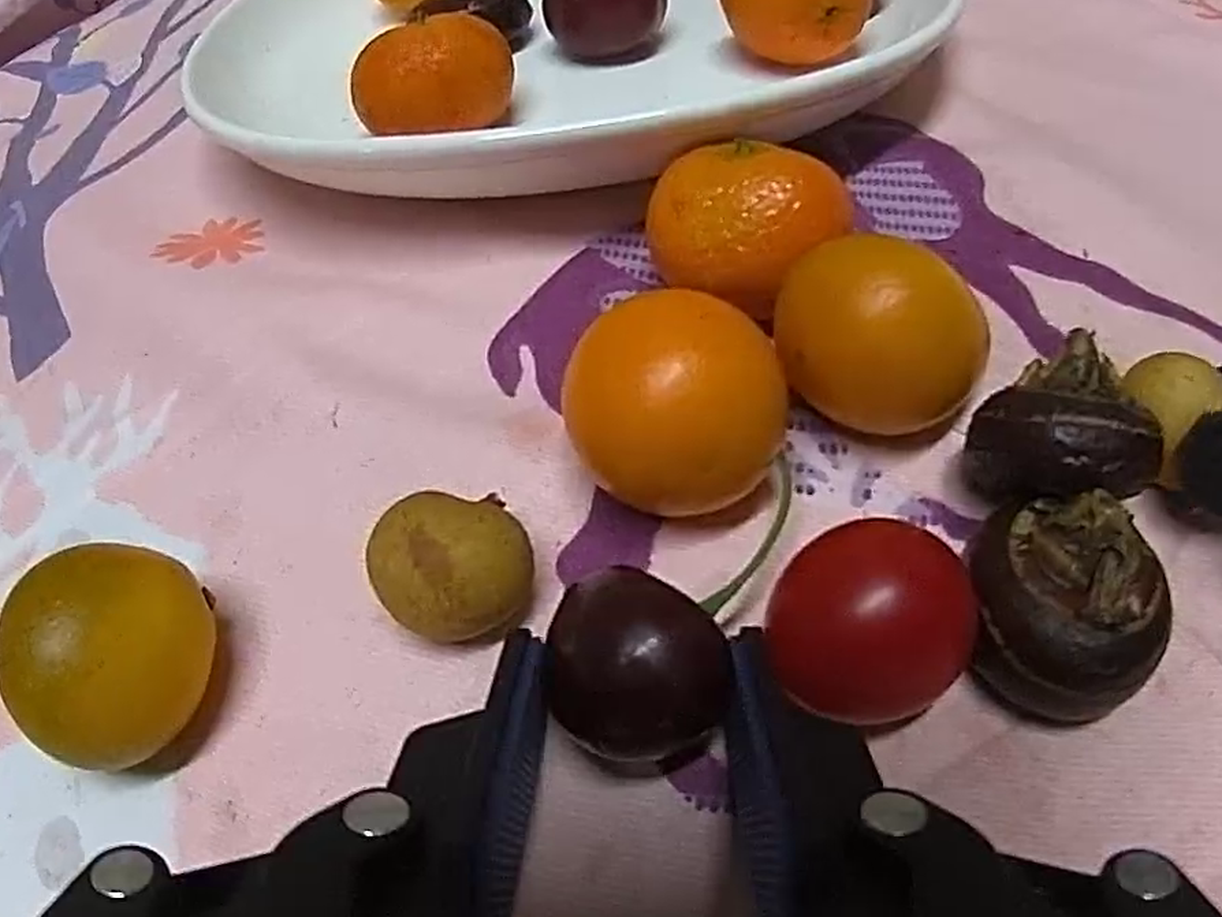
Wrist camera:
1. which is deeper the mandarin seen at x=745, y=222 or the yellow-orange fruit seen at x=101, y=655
mandarin
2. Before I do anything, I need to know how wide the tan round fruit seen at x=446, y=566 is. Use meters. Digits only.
0.027
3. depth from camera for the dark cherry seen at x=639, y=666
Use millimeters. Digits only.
108
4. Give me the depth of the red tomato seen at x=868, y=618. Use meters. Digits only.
0.107
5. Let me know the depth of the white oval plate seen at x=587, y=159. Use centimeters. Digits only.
17.3
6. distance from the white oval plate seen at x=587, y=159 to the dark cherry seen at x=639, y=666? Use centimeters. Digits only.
11.2
